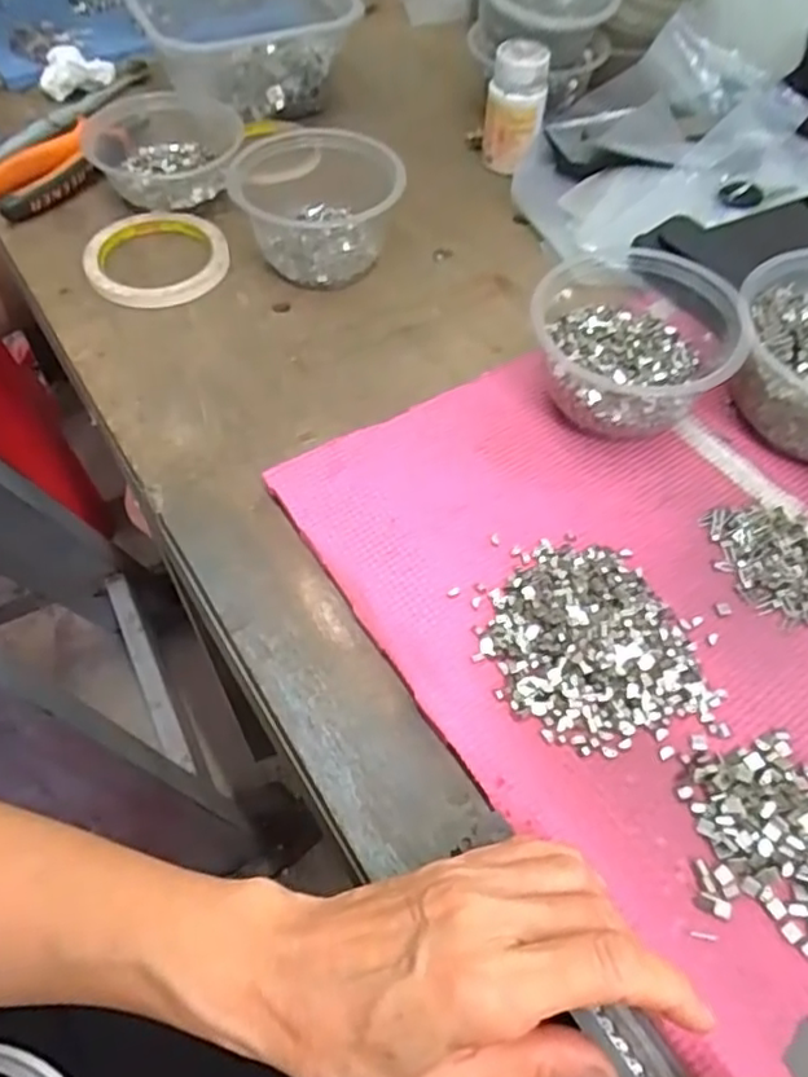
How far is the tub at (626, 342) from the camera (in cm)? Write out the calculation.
Edges: (533, 334), (748, 335)
Real size ≈ 12.5 cm
Apparent size = √((748 − 533)² + (335 − 334)²) = 215 px
Focal length ≈ 750 px
Distance from the camera = focal length × real size ÷ apparent size = 750 × 12.5 ÷ 215 = 43.6 cm
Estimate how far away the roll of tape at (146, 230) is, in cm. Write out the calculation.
Edges: (82, 260), (230, 260)
Real size ≈ 10.5 cm
Apparent size = 230 − 82 = 148 px
Distance from the camera = focal length × real size ÷ apparent size = 750 × 10.5 ÷ 148 = 53.2 cm
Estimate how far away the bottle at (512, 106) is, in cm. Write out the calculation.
Edges: (524, 38), (504, 175)
Real size ≈ 10.8 cm
Apparent size = √((524 − 504)² + (175 − 38)²) = 138 px
Distance from the camera = focal length × real size ÷ apparent size = 750 × 10.8 ÷ 138 = 58.7 cm
